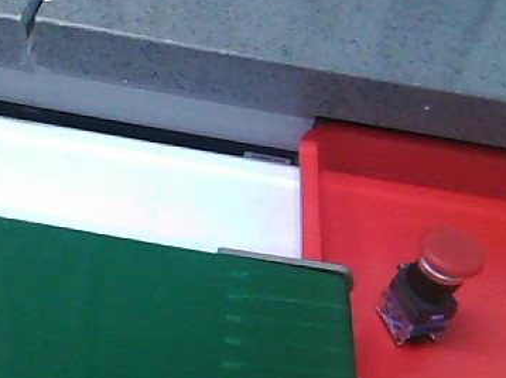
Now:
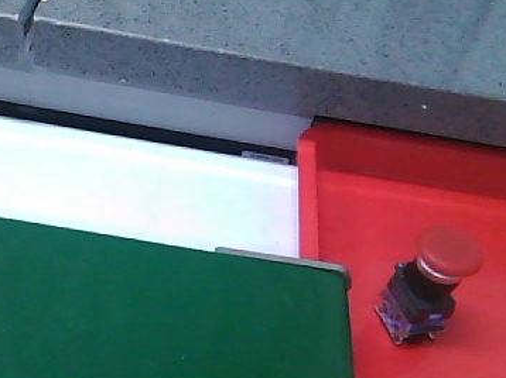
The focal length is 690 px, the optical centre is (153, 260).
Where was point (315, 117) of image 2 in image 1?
[317, 118]
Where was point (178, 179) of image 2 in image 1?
[180, 180]
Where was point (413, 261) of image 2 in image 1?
[415, 262]
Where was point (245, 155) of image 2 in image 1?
[246, 156]
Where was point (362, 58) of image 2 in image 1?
[364, 59]
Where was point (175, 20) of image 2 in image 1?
[178, 21]
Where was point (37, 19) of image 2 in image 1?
[39, 19]
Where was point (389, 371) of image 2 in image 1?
[391, 372]
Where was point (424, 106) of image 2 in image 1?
[426, 107]
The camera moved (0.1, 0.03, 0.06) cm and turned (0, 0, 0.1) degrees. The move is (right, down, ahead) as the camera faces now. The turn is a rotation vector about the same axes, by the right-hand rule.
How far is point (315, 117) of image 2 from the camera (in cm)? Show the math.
In image 1: (317, 118)
Lens distortion: small
Without the rotation = (317, 118) rotated by (0, 0, -0.1) degrees = (317, 118)
Disparity in x = 317 - 315 = 2 px, too small to triangulate
Depth ≈ 51.4 cm
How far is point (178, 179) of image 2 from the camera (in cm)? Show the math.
In image 1: (180, 180)
Lens distortion: small
Without the rotation = (180, 180) rotated by (0, 0, -0.1) degrees = (180, 180)
Disparity in x = 180 - 178 = 2 px, too small to triangulate
Depth ≈ 52.3 cm
